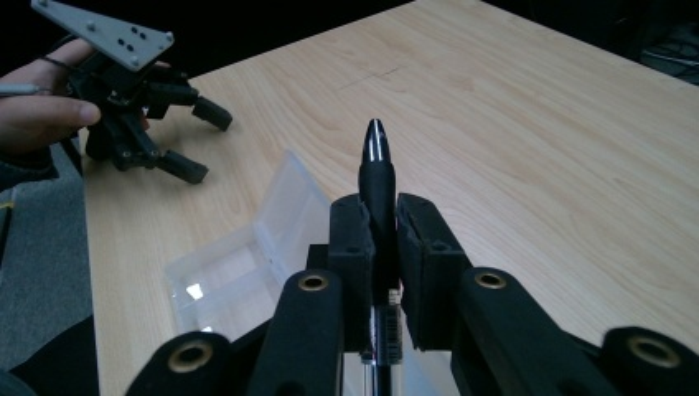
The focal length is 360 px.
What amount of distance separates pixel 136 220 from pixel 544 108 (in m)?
0.420

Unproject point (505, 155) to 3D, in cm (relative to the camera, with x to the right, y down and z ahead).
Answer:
(14.7, -3.9, 33.6)

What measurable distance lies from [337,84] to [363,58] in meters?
0.071

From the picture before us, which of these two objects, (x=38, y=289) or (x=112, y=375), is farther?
(x=38, y=289)

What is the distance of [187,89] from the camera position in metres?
0.368

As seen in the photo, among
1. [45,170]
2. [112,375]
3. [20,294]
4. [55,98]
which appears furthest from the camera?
[20,294]

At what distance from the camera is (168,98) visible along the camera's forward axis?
0.355 metres

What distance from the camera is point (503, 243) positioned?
0.274m

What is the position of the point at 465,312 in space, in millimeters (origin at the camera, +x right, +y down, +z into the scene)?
(22, 21, 67)

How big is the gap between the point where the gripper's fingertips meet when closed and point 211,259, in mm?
216

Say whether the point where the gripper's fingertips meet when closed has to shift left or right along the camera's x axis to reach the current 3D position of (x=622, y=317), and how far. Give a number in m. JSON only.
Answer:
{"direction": "right", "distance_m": 0.168}

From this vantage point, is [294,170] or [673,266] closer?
[673,266]

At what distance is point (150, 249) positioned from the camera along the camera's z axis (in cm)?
30.1

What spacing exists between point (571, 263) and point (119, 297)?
339mm

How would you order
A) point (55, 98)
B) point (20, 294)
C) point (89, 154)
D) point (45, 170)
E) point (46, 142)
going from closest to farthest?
point (55, 98) < point (46, 142) < point (45, 170) < point (89, 154) < point (20, 294)

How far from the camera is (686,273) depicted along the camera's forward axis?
246 millimetres

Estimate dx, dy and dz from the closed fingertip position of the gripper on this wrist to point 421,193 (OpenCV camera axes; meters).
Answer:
(0.055, -0.010, 0.202)

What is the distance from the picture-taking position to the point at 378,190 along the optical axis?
3.80 inches

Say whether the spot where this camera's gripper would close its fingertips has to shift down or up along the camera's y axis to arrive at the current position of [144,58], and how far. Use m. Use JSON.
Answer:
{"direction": "up", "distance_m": 0.125}

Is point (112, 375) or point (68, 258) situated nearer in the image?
point (112, 375)

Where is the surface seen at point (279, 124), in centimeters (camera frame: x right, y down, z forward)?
(-7.8, -8.2, 40.1)

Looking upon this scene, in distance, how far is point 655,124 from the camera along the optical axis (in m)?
0.345

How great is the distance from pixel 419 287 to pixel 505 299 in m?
0.018

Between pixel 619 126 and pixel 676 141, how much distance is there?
4.6 centimetres

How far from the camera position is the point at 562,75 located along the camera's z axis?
41.3 centimetres

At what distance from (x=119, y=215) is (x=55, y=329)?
92.5 cm

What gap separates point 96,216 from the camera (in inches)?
13.10
